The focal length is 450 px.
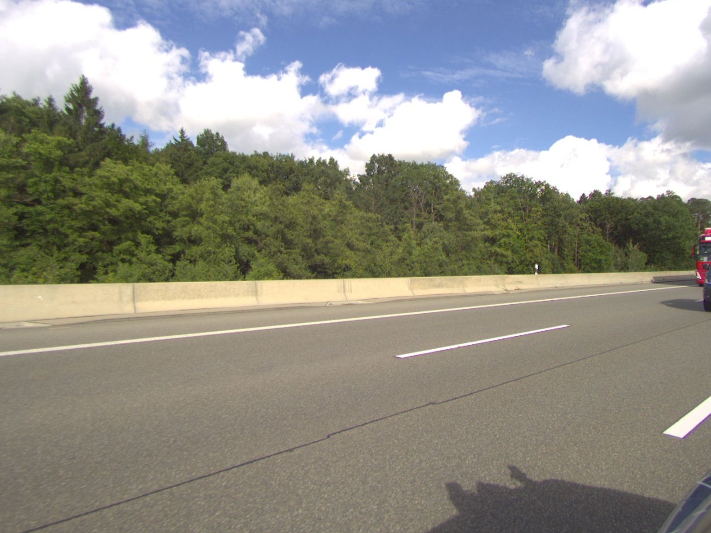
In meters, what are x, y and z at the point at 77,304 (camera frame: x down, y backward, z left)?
(0.87, -10.67, 6.68)

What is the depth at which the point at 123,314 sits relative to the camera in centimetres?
1092

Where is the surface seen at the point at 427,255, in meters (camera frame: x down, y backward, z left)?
(-1.28, -54.28, -8.73)

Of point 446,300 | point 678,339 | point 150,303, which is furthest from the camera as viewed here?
point 446,300

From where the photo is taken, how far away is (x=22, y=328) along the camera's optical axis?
910 centimetres

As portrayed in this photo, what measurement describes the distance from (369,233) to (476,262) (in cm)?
1609

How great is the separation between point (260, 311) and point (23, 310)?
5.44m

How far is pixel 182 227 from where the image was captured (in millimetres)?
40638

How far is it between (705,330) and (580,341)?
4.06m

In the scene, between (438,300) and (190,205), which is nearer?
(438,300)

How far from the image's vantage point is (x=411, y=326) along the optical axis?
33.1 ft

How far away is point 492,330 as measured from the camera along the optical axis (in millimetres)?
9671

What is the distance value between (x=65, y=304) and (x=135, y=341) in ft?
13.2

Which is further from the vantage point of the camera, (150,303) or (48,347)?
(150,303)

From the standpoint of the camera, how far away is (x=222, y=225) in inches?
1499

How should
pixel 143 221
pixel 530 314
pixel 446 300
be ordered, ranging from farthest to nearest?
pixel 143 221 → pixel 446 300 → pixel 530 314

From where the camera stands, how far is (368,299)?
16141 mm

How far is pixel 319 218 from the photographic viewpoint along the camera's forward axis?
4137 centimetres

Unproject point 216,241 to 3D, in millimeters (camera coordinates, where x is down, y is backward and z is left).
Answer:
(-2036, -37303, 11615)

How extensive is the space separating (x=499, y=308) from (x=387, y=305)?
11.5 feet

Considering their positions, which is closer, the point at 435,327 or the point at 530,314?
the point at 435,327

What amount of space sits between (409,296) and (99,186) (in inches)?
1273

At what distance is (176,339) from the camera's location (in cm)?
811
